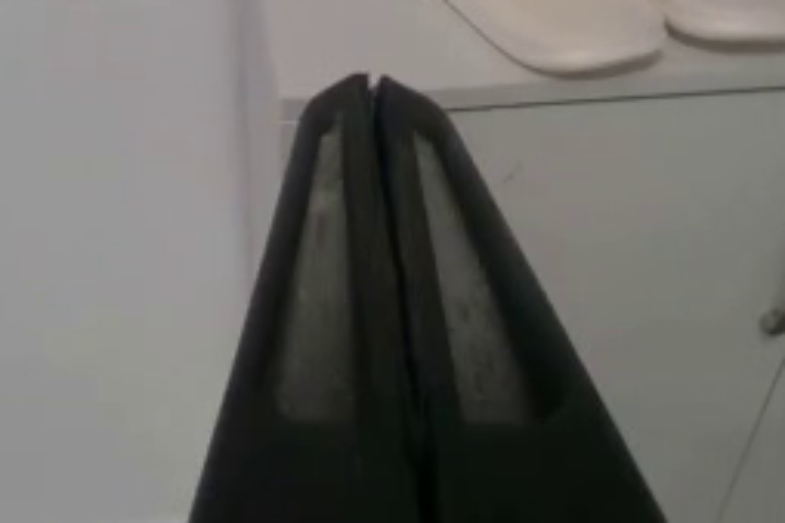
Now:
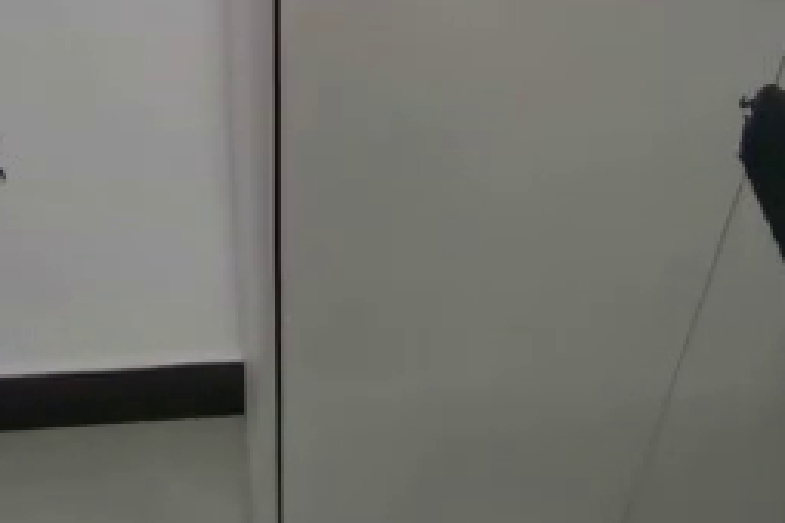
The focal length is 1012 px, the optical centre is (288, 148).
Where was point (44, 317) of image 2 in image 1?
[75, 490]
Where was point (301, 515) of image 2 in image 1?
out of view
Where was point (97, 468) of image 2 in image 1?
out of view
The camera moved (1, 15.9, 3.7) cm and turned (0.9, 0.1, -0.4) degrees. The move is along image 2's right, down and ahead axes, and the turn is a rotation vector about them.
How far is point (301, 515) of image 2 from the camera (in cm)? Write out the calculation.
In image 1: out of view, so can't triangulate
Depth by eye ≈ 57.8 cm
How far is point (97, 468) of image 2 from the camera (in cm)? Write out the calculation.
In image 1: out of view, so can't triangulate
Depth by eye ≈ 80.3 cm
